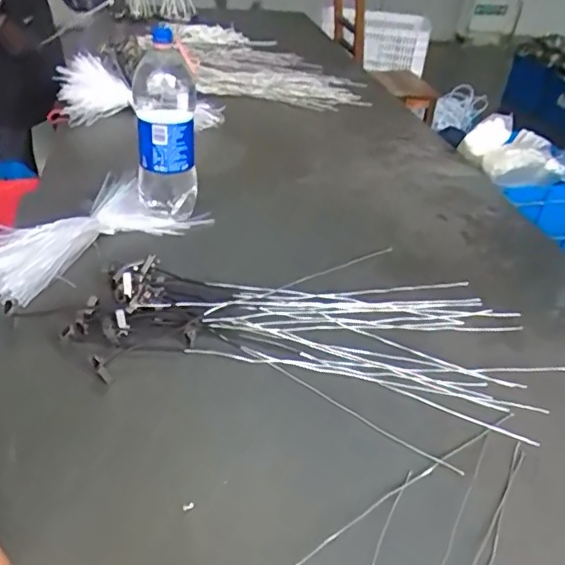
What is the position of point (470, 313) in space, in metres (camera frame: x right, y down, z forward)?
(0.296, 0.048, 0.887)

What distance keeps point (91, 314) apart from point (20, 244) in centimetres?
21.6

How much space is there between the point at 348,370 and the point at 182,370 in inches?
8.81

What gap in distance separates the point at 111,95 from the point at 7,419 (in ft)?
3.479

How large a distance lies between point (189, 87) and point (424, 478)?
0.704m

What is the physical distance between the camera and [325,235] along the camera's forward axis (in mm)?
1209

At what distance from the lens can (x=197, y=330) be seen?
2.600ft

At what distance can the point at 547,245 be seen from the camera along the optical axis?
104.6cm

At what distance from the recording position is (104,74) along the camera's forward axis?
59.16 inches

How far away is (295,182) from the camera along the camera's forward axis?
1184mm

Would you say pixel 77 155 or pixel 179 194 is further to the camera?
pixel 77 155

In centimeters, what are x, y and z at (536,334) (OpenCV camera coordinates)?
(40.4, 8.3, 90.0)

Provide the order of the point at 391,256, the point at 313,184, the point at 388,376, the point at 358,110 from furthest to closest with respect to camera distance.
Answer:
the point at 358,110
the point at 313,184
the point at 391,256
the point at 388,376

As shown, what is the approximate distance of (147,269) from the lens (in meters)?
0.885

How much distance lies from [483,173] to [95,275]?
93.0 cm

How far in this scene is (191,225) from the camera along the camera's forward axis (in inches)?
41.54

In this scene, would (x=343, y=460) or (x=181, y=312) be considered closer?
(x=343, y=460)

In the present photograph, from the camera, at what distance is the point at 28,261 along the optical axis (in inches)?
34.53

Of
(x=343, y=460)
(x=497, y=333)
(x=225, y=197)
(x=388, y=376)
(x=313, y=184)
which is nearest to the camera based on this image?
(x=343, y=460)

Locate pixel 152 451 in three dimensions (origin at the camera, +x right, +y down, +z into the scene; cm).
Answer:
(-15.7, 20.5, 68.6)

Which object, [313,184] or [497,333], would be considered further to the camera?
[313,184]

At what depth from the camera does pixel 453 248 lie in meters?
1.063

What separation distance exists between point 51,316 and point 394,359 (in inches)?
18.79
